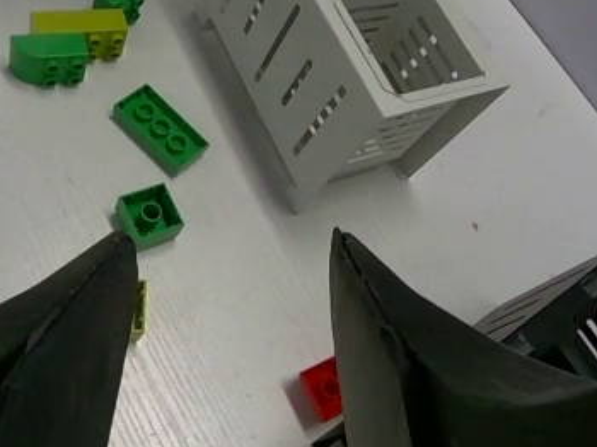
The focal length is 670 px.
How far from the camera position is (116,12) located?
451 mm

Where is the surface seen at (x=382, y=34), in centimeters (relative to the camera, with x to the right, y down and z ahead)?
(6.0, -13.4, 47.0)

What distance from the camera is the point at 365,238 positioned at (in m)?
0.492

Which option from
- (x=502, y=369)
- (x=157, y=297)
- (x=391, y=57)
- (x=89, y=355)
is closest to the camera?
(x=502, y=369)

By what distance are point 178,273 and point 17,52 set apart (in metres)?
0.178

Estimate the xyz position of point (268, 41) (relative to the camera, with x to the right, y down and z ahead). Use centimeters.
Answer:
(-2.0, -12.2, 44.2)

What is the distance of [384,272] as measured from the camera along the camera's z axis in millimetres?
122

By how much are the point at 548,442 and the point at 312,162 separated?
39.5cm

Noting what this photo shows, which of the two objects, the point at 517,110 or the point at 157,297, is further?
the point at 517,110

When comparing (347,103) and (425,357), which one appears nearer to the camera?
(425,357)

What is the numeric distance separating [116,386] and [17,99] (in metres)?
0.354

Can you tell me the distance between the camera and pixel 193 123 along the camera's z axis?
18.76 inches

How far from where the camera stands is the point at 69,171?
0.425 meters

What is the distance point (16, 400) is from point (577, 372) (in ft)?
1.056

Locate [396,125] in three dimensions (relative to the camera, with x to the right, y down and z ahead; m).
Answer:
(0.062, -0.063, 0.430)

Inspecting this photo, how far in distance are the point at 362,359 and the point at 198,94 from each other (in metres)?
0.408

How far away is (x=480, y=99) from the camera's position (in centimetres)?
43.8

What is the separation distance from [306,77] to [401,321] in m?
0.338

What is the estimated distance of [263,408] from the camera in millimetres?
411

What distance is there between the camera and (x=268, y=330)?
0.433 meters

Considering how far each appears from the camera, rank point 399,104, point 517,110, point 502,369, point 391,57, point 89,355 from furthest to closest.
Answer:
1. point 517,110
2. point 391,57
3. point 399,104
4. point 89,355
5. point 502,369

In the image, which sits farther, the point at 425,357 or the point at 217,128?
the point at 217,128

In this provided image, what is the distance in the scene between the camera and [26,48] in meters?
0.415
